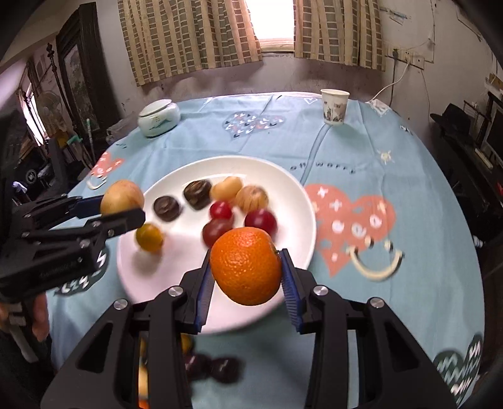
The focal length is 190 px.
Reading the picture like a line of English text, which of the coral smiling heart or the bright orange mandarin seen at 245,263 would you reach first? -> the bright orange mandarin
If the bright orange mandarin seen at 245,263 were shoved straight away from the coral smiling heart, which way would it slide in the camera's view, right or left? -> left
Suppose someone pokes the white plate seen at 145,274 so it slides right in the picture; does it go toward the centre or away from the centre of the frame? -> toward the centre
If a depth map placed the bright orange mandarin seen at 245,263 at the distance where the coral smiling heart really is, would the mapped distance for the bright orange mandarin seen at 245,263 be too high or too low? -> too high
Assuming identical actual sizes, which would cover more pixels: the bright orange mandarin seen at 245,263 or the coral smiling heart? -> the bright orange mandarin
